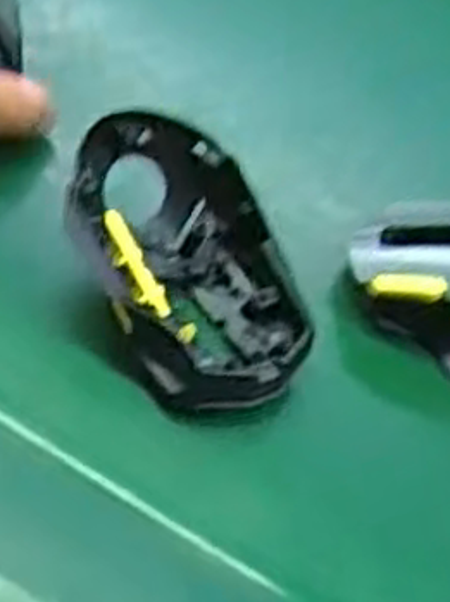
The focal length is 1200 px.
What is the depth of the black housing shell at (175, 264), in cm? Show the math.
Endpoints: (121, 112), (253, 411)
True size ~ 12.3 cm
Size in pixels = sqrt((253 - 121)**2 + (411 - 112)**2) = 327 px
Depth = focal length * true size / size in pixels = 1200 * 12.3 / 327 = 45.1 cm
